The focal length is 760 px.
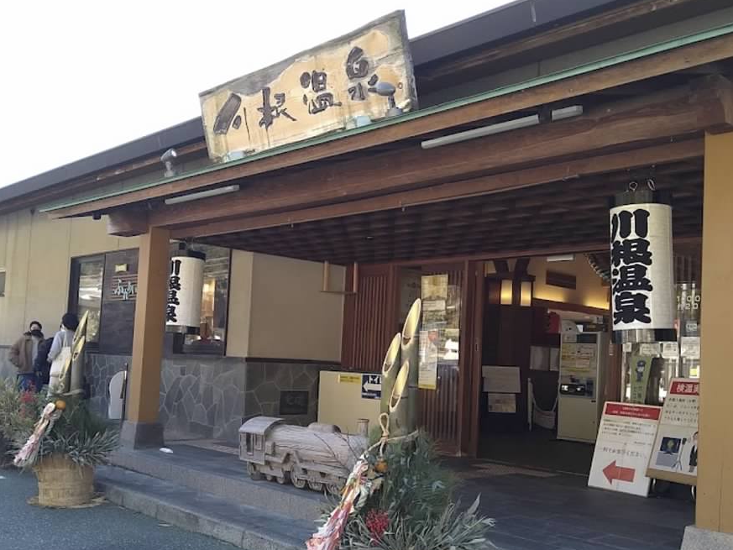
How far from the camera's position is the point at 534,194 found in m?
6.75

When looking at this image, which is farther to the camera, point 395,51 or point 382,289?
point 382,289

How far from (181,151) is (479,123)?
6.18 metres

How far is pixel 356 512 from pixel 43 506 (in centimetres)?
446

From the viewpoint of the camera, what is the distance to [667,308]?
505 cm

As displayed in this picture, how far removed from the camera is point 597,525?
20.1ft

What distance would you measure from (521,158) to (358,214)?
2.63 metres

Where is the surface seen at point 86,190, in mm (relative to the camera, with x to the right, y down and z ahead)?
(-5005, -1513, 13652)

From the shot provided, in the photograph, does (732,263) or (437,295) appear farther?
(437,295)

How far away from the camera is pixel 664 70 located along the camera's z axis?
4.24m

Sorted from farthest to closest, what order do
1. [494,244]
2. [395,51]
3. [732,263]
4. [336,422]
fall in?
[336,422], [494,244], [395,51], [732,263]

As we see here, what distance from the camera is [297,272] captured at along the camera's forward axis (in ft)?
38.2

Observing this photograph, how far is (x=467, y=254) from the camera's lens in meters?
10.4

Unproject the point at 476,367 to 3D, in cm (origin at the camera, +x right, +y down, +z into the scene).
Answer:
(151, 127, 1043)

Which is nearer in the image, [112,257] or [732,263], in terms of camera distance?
[732,263]

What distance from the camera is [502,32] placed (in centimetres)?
661

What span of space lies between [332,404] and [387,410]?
284 inches

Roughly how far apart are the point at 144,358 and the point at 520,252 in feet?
15.9

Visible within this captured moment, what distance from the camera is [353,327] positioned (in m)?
12.1

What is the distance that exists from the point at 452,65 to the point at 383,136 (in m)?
1.91

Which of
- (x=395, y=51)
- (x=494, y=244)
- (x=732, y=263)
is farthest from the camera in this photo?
(x=494, y=244)

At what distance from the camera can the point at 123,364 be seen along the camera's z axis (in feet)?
40.7

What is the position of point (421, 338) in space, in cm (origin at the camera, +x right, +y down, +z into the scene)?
(80, 92, 1096)
